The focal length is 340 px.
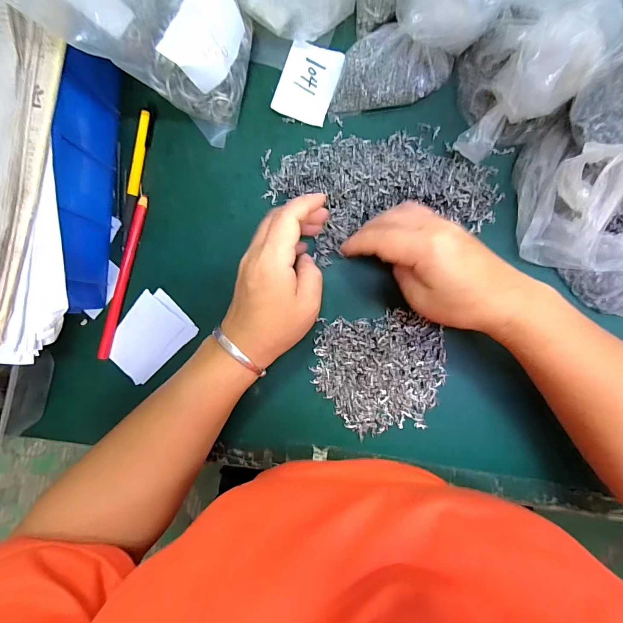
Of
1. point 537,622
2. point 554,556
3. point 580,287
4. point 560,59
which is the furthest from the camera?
point 580,287

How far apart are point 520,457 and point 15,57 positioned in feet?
1.60

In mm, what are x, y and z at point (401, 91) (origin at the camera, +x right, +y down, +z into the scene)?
(78, -192, 295)

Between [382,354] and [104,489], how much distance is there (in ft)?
0.74

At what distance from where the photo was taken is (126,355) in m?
0.32

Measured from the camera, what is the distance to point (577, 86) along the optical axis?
245 millimetres

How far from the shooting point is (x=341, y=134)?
312 mm

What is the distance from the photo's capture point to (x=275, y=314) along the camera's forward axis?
0.778 ft

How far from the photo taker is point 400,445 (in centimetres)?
30.2

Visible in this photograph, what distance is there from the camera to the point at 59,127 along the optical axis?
0.25m

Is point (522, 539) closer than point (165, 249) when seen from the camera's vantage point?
Yes

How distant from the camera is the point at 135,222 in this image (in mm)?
320

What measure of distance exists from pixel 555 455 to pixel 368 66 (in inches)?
14.61

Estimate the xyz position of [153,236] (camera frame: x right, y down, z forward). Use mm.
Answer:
(-150, -71, 322)

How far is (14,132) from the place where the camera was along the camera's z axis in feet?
0.75

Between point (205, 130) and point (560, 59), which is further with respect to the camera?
point (205, 130)

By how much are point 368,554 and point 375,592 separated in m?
0.02

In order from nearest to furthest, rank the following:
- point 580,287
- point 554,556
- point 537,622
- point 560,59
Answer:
1. point 537,622
2. point 554,556
3. point 560,59
4. point 580,287

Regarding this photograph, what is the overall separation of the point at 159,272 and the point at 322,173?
177 mm

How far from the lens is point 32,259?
0.24m

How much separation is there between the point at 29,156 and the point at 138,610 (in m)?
0.27

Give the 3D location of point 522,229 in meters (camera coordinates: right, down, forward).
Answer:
(0.182, -0.071, 0.293)

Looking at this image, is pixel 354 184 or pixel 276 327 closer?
pixel 276 327
